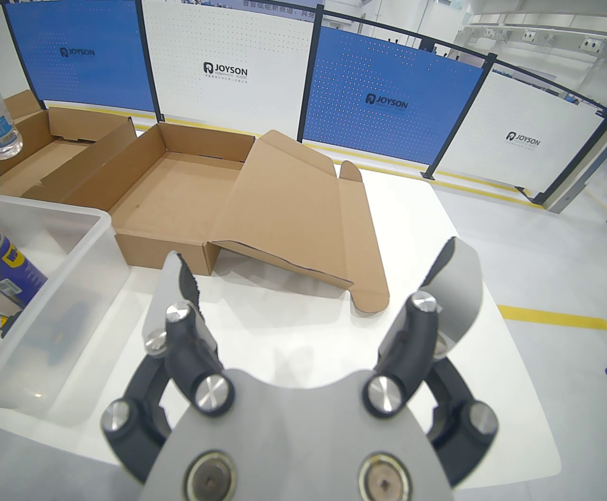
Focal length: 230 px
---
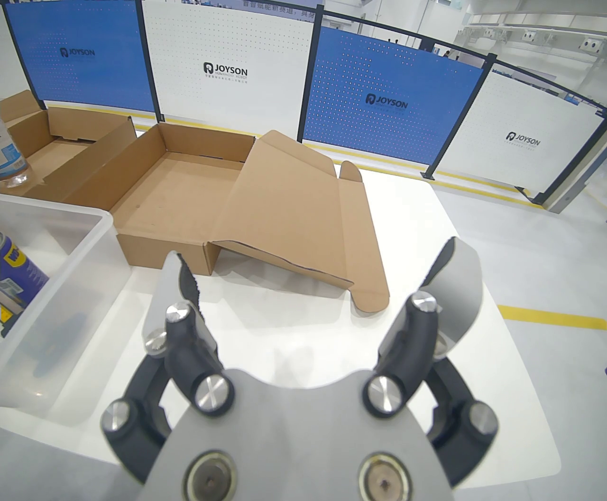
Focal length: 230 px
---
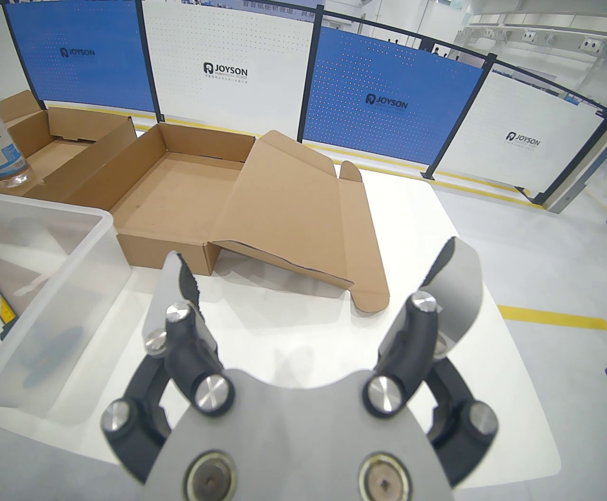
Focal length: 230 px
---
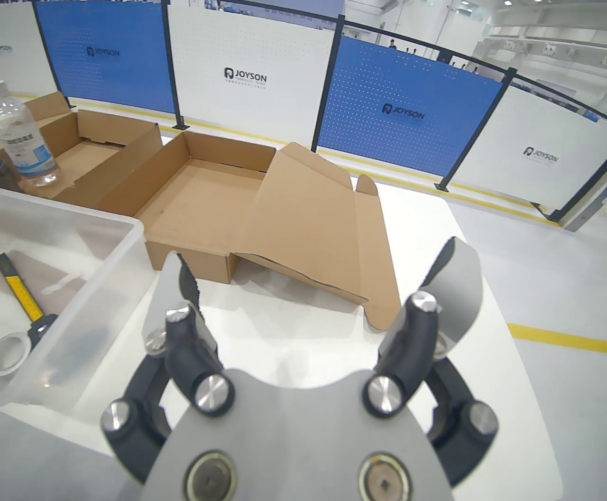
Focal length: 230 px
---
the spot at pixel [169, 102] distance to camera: 228.8 cm.
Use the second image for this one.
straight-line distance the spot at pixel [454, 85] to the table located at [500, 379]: 244.7 cm.
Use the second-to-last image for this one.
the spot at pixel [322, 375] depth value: 25.5 cm.
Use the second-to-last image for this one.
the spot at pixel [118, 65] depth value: 197.1 cm.
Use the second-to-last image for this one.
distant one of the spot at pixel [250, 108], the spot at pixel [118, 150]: The spot at pixel [250, 108].
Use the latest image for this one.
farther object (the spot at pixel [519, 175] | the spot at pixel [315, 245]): The spot at pixel [519, 175].
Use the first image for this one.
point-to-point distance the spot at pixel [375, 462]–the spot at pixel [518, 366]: 39.9 cm.
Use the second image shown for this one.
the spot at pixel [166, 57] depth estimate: 191.9 cm.
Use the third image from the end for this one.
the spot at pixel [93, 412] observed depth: 19.5 cm.
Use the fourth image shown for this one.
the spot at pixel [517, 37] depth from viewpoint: 209.8 cm.
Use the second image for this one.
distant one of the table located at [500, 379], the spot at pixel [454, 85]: The spot at pixel [454, 85].
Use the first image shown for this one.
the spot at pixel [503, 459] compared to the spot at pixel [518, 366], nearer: The spot at pixel [503, 459].
